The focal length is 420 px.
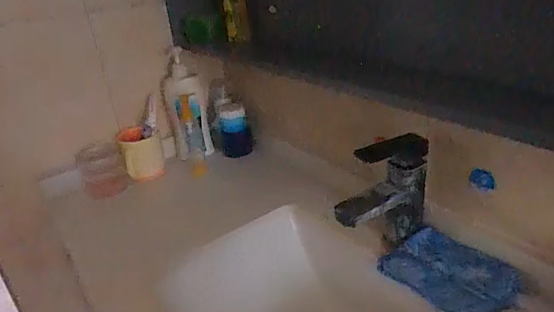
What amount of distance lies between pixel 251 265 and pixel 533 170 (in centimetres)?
45.7

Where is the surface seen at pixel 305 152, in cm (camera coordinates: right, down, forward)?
(6.4, -0.7, 94.5)

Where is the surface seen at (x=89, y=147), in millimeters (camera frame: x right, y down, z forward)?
(-387, -18, 870)

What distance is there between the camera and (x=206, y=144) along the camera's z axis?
961 millimetres

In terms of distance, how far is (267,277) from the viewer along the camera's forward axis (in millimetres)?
730

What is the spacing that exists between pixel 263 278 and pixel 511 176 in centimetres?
42.2

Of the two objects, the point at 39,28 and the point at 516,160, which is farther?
the point at 39,28

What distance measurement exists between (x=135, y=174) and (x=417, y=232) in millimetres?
573

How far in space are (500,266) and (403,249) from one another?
5.07 inches

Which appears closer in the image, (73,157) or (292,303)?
(292,303)

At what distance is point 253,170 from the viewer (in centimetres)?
100.8

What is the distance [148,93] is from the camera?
33.11 inches

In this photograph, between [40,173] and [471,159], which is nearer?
[471,159]

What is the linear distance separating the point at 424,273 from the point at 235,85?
489 millimetres

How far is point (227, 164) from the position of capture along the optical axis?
1001 mm

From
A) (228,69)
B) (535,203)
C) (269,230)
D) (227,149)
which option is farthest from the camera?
(227,149)

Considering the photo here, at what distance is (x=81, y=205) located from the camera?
88.5 cm

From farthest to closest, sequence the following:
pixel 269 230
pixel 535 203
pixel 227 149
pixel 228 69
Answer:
pixel 227 149
pixel 228 69
pixel 269 230
pixel 535 203

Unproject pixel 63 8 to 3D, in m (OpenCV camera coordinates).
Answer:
(-0.361, -0.249, 0.712)

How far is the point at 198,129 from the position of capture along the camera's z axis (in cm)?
93.5

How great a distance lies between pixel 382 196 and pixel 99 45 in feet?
1.800

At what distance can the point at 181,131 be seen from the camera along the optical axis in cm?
93.3

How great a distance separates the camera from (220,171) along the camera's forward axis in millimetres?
1005
